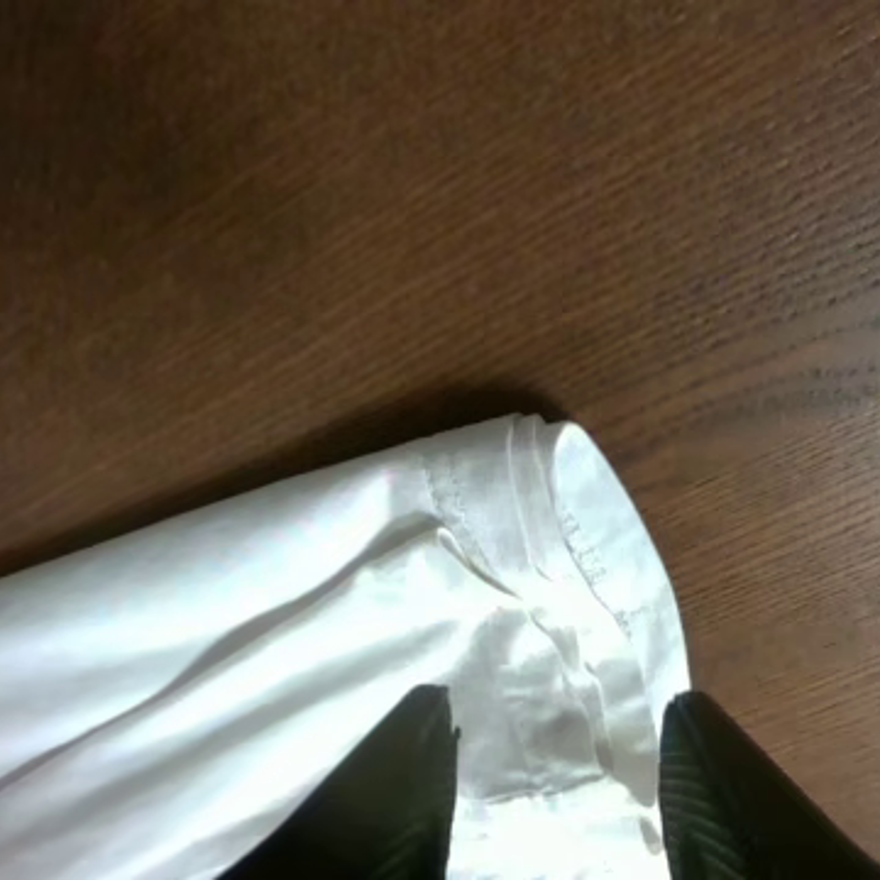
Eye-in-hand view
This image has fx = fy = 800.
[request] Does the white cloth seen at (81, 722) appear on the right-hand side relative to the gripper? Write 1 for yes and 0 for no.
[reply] 0
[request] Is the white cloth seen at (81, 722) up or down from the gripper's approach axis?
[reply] down
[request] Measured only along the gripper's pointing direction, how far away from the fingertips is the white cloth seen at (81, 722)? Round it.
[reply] 0.09 m
